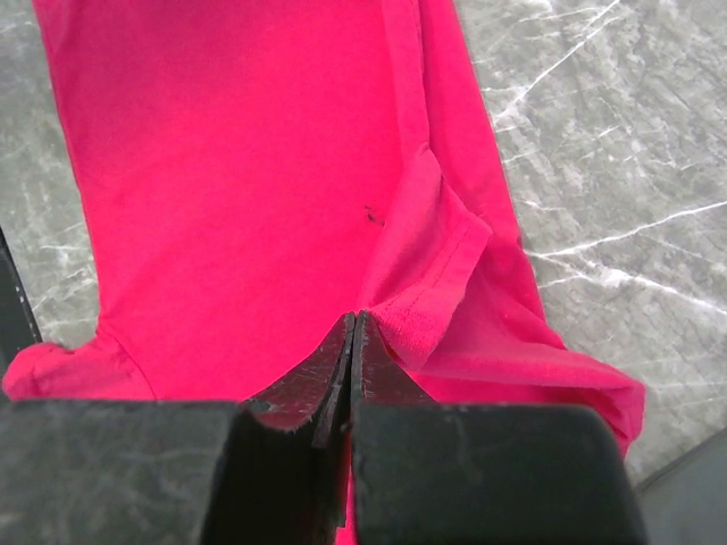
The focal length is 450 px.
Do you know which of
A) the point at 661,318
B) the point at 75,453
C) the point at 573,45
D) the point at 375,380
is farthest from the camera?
the point at 573,45

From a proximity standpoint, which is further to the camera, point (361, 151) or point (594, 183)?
point (361, 151)

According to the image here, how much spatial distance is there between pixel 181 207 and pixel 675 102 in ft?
1.28

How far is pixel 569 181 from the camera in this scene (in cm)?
32.4

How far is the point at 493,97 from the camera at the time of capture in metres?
0.34

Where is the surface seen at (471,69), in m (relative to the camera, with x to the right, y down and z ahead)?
(0.077, -0.154, 0.343)

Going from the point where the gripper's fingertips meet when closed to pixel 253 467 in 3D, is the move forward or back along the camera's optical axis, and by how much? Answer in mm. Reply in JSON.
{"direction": "back", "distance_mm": 110}

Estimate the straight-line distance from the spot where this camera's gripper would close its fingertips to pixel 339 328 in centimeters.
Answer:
2.0

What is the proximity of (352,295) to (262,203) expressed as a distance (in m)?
0.11

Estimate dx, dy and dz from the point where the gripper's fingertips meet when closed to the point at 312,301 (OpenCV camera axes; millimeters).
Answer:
(-40, 6, 196)

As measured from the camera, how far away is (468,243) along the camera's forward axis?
24.2cm

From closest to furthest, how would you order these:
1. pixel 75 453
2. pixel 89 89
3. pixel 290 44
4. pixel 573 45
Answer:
pixel 75 453 < pixel 573 45 < pixel 290 44 < pixel 89 89

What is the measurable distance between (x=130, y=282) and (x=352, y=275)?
194mm

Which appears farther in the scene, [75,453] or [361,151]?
[361,151]

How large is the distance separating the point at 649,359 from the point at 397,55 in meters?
0.29

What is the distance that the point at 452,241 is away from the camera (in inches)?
9.57

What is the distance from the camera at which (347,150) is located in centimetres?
35.6

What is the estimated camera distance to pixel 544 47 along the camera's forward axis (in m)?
0.34

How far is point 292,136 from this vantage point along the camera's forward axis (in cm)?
36.8

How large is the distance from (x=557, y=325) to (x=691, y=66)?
0.21 metres

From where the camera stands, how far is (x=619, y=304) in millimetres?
307

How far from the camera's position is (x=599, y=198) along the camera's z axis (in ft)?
1.05

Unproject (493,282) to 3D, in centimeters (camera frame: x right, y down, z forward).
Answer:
(7.9, 0.8, 29.1)

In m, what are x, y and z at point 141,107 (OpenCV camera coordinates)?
(-0.209, -0.147, 0.401)

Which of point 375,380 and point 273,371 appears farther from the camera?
point 273,371

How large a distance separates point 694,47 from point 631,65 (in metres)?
0.04

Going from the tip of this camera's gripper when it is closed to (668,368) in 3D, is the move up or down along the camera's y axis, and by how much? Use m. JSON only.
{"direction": "down", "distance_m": 0.048}
